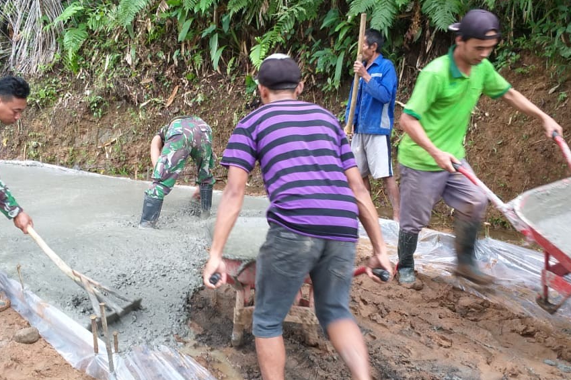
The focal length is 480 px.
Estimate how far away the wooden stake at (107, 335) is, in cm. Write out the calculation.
Edges: (101, 305), (113, 372)
Real size ≈ 30.0 cm
Apparent size = √((113 - 101)² + (372 - 305)²) = 68 px
Depth = focal length × real size / apparent size = 480 × 30.0 / 68 = 211.8 cm
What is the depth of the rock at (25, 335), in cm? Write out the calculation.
Edges: (13, 339), (38, 332)
Real size ≈ 13.7 cm
Apparent size = √((38 - 13)² + (339 - 332)²) = 26 px
Depth = focal length × real size / apparent size = 480 × 13.7 / 26 = 252.9 cm
